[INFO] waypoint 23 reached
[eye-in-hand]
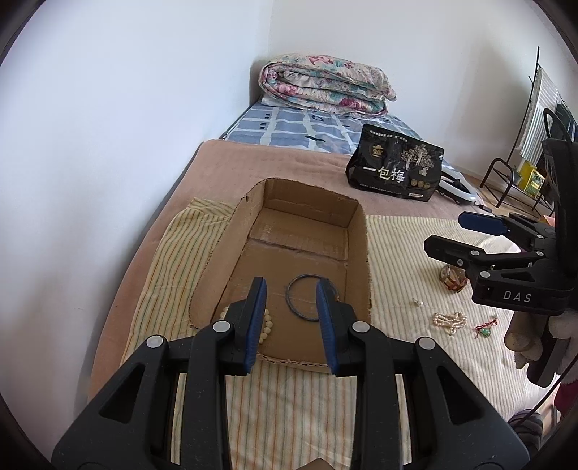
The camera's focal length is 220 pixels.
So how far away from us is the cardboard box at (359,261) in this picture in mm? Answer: Approximately 284 mm.
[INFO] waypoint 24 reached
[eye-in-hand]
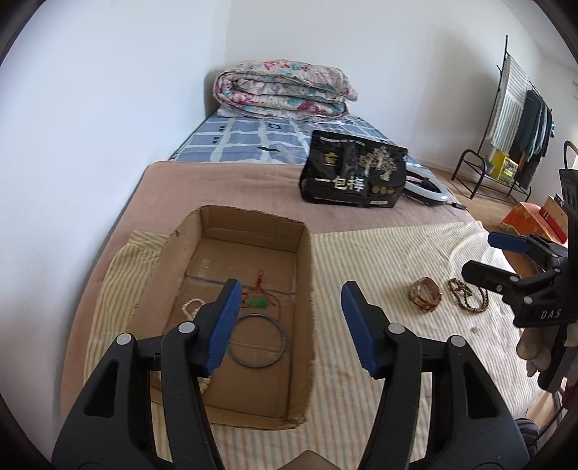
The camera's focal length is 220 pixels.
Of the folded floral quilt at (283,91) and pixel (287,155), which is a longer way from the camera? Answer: The folded floral quilt at (283,91).
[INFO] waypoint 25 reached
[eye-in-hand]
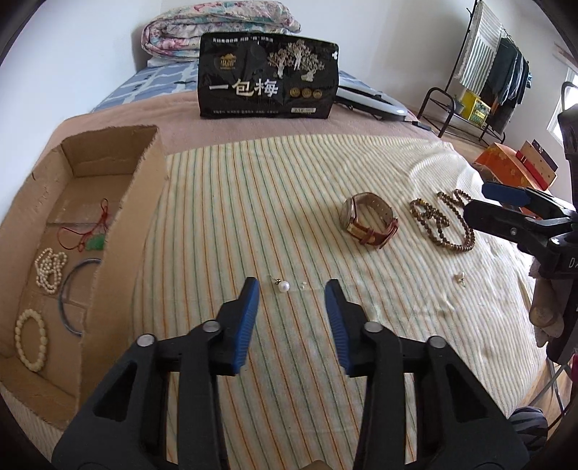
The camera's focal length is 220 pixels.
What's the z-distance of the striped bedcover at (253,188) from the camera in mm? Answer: Approximately 227 mm.
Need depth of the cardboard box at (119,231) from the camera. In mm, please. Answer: Approximately 111 mm.
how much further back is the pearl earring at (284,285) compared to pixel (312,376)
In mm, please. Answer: Approximately 35 mm.
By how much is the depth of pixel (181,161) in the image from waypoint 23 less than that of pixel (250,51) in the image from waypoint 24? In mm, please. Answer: 687 mm.
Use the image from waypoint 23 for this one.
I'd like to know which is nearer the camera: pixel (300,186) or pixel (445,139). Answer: Pixel (300,186).
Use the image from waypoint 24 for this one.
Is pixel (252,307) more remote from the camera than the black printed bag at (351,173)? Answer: Nope.
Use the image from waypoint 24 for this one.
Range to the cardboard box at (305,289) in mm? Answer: Approximately 252 mm.
